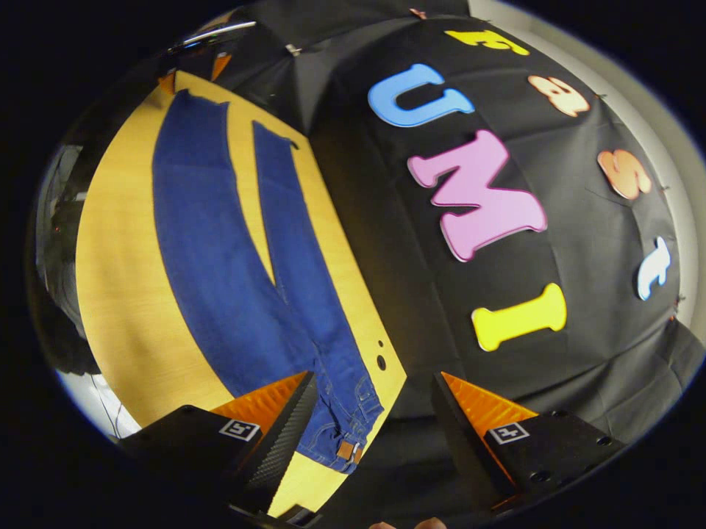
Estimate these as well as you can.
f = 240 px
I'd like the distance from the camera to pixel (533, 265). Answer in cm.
about 47.1 centimetres
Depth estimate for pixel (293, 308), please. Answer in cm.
about 40.3 centimetres
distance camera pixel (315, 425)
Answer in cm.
about 28.0 centimetres
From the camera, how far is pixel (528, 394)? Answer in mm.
about 502 millimetres
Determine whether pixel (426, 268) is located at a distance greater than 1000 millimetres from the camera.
no
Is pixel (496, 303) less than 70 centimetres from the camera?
yes
